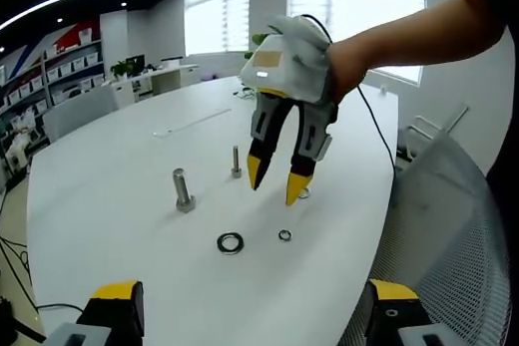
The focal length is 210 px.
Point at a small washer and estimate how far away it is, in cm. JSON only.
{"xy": [229, 235], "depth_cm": 27.9}
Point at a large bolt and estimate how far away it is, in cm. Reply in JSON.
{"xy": [187, 202], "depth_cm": 31.1}
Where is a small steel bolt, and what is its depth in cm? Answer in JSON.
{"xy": [235, 149], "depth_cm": 35.4}
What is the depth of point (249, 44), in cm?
275.7
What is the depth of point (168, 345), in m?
0.162
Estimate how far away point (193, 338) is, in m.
0.171
